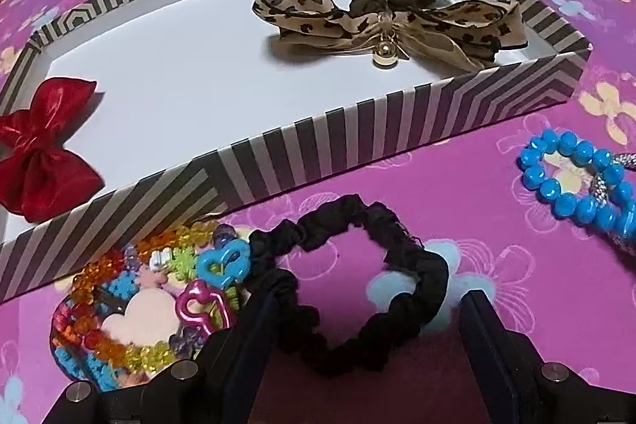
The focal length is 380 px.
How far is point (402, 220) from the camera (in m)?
0.15
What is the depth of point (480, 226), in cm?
14.5
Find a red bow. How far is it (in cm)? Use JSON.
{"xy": [44, 195], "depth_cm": 13.8}
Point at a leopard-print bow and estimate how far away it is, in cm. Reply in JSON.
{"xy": [315, 16], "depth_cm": 16.8}
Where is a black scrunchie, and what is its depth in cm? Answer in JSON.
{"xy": [366, 350], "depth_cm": 11.6}
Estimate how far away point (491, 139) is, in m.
0.17
